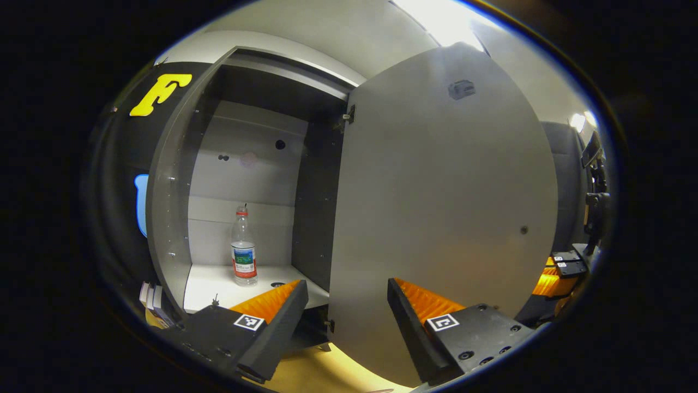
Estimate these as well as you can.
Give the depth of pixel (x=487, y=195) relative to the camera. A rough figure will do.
15 cm
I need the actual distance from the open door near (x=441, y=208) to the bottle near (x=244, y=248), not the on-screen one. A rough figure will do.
41 cm
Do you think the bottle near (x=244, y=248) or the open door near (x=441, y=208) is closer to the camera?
The open door
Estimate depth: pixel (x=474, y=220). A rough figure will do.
16 cm
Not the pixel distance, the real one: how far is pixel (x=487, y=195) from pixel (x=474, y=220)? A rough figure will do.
4 cm
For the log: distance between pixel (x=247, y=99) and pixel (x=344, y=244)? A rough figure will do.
56 cm
